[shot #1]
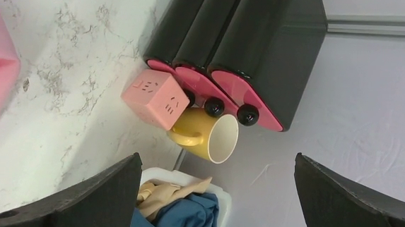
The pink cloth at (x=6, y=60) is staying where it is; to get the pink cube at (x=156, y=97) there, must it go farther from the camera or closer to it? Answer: Closer
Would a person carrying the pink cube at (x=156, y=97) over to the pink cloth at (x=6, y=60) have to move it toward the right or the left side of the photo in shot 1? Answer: Left
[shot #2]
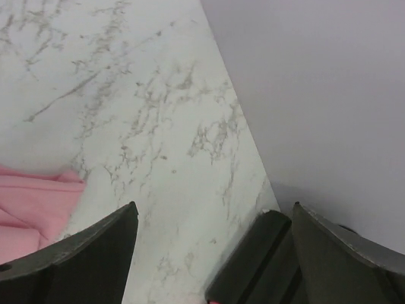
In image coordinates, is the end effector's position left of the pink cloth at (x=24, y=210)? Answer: No
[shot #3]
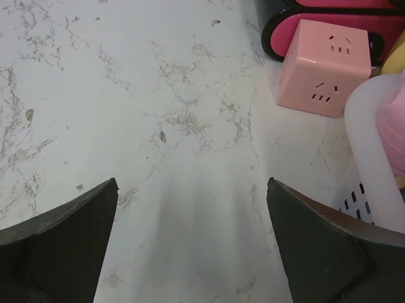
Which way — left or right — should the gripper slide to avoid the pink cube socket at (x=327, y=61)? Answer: Left
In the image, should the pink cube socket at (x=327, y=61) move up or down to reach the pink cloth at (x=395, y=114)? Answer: Down
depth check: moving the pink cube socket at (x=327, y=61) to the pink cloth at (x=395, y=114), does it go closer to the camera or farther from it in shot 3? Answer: Closer
